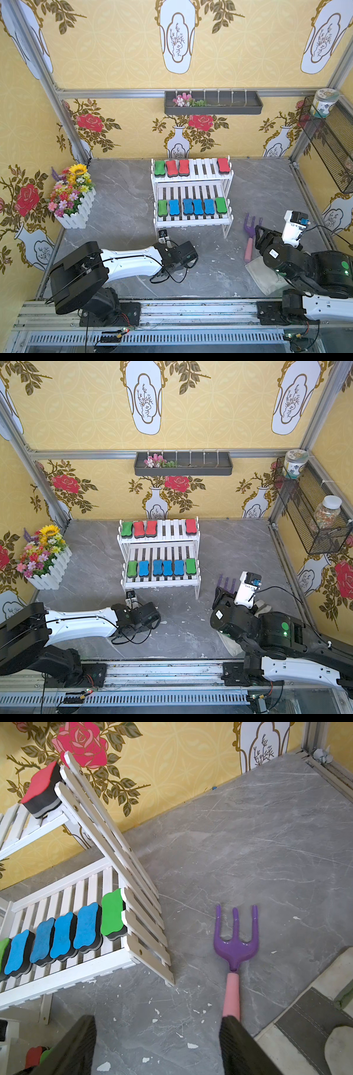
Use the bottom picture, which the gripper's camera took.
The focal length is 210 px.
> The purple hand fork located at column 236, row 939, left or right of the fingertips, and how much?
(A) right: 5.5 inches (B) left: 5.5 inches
A
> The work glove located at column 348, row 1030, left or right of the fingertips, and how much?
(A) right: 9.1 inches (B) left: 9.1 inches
A
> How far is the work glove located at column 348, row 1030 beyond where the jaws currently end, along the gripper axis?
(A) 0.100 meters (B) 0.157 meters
A
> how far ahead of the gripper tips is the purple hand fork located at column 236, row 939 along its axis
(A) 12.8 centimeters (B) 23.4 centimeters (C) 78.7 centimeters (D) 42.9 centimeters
B
